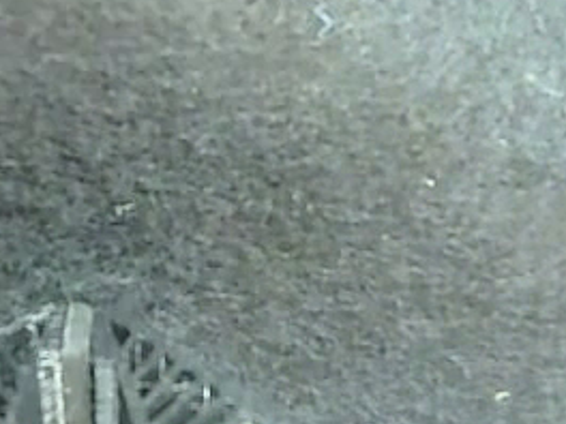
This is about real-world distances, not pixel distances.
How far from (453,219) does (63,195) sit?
5.7 centimetres

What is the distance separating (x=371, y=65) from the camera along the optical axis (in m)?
0.14

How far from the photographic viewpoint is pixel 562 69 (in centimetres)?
15.2

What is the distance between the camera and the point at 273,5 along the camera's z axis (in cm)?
14.1

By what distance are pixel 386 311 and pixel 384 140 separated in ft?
0.08

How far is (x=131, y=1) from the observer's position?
135mm

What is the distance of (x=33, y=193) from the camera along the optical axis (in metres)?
0.13

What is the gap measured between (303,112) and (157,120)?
2.1 cm

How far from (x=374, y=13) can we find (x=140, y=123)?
0.04 meters

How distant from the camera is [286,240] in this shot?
0.469 ft

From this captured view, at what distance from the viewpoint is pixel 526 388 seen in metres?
0.15

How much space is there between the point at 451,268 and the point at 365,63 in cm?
3.2

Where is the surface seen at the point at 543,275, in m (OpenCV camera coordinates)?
(0.037, 0.009, 0.151)

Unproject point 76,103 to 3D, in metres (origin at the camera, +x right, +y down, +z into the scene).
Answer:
(-0.029, -0.015, 0.134)

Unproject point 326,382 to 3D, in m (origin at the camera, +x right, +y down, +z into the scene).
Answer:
(0.006, 0.024, 0.145)

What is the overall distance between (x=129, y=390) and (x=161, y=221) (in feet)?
0.10

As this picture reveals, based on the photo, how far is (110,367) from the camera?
120 millimetres

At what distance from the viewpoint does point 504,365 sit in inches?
5.93
